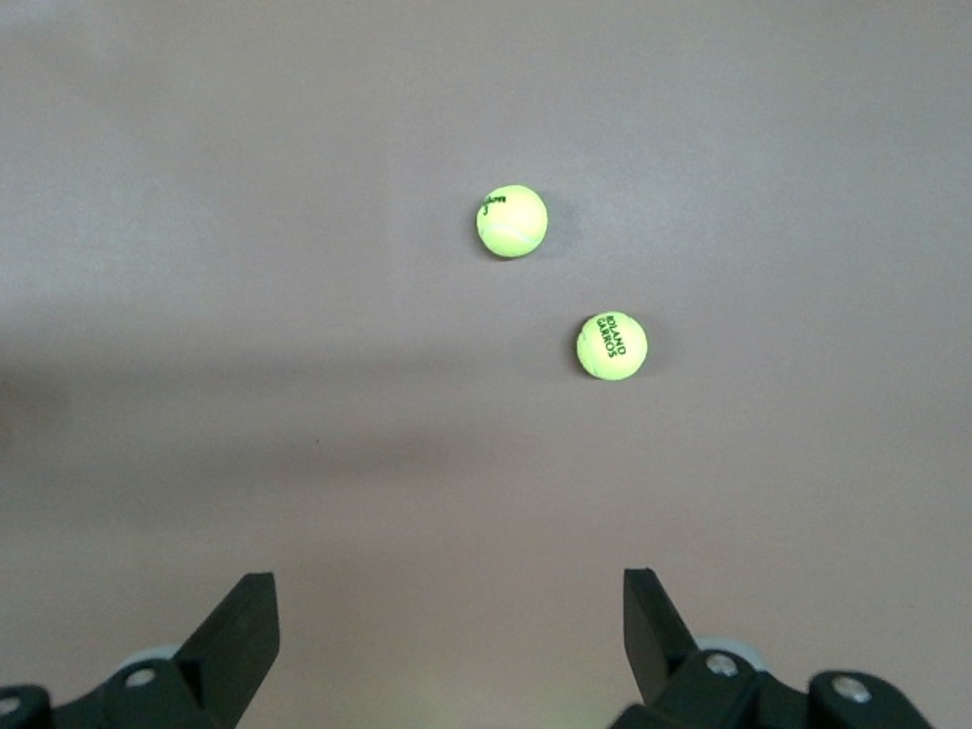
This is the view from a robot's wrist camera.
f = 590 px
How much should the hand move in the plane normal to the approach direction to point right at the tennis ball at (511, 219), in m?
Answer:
right 0.034, then up 0.151
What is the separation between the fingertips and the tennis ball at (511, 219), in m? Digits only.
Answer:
0.426
